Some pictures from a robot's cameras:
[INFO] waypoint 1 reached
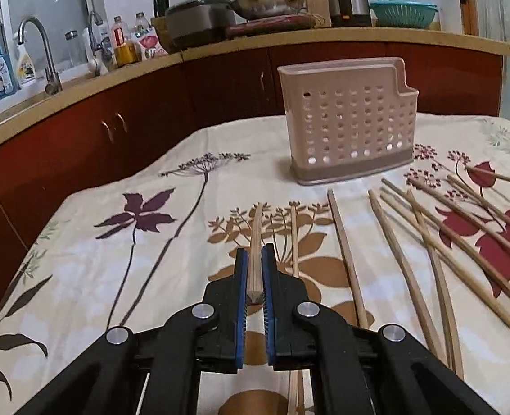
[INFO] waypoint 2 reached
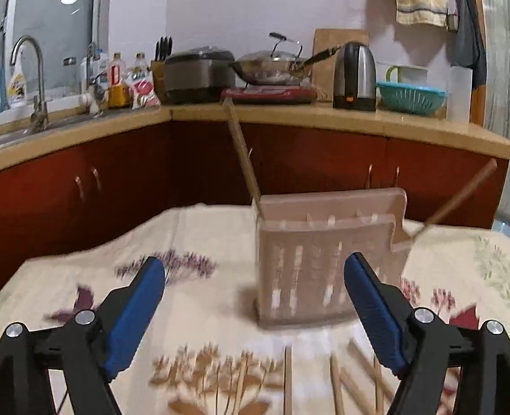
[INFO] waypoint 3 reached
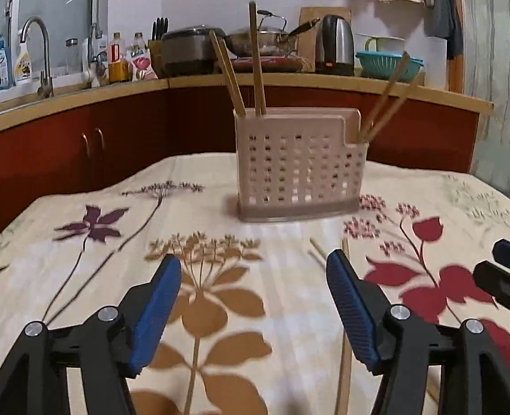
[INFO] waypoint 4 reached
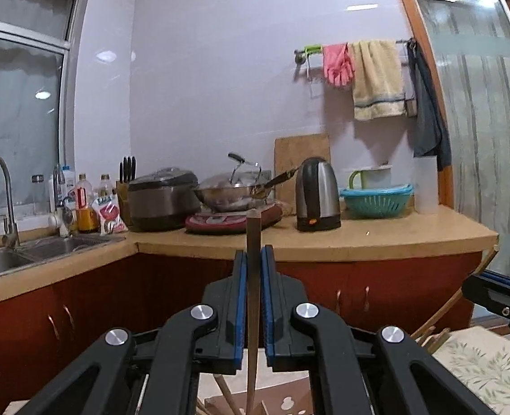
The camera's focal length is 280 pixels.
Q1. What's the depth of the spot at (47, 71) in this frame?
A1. 114.6 cm

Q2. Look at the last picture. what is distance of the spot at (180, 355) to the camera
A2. 6.2 cm

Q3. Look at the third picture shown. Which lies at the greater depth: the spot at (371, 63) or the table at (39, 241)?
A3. the spot at (371, 63)

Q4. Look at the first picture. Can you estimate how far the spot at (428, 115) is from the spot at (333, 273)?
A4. 55.7 cm

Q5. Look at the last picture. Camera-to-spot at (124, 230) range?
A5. 112.4 cm

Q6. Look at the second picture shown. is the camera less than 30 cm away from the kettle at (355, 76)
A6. nope

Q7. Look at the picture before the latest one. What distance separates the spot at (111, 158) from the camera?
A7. 81.7 cm

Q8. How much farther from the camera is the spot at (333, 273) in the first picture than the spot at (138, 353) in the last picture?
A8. 16.8 cm

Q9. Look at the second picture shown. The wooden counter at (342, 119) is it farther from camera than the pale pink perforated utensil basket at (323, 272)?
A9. yep

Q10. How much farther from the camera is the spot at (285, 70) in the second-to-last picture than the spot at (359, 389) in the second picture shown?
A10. 77.5 cm

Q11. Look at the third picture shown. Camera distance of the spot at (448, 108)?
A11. 61.0 cm

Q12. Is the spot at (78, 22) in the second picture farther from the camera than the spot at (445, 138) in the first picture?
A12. yep

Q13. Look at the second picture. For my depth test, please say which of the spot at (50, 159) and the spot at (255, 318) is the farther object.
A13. the spot at (50, 159)

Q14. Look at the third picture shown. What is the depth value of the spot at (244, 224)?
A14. 38.4 cm

